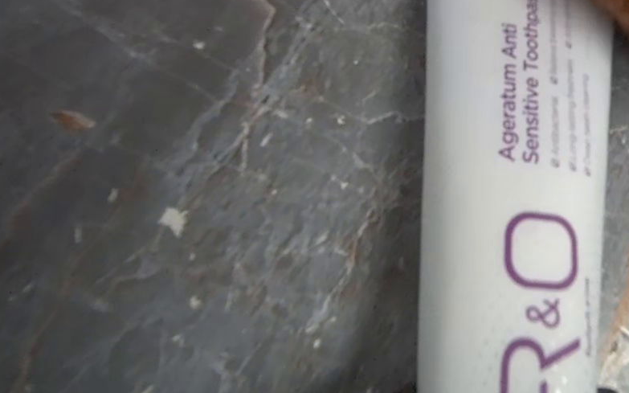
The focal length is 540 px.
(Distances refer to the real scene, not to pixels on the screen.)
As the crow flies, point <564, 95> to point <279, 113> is 57 mm.
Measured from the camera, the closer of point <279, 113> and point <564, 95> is point <564, 95>.
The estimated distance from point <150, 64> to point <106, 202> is 25 mm.
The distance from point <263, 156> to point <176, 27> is 30 mm.
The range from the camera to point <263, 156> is 114 mm.
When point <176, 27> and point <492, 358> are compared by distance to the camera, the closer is point <492, 358>.
